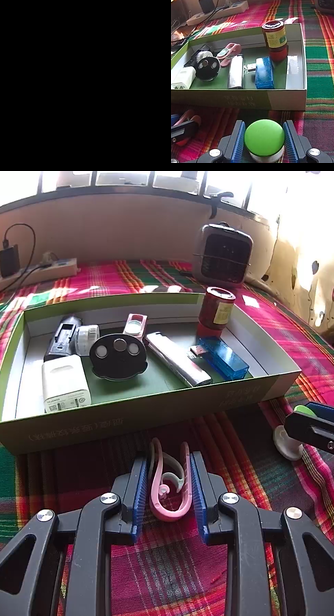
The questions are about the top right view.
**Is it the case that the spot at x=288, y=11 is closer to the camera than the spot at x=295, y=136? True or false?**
False

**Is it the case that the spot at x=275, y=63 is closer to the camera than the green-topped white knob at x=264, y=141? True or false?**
False

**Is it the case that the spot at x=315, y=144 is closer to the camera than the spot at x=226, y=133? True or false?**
True

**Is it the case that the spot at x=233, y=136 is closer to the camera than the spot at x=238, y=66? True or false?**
True

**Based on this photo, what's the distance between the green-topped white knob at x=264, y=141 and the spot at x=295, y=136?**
Approximately 1.1 in

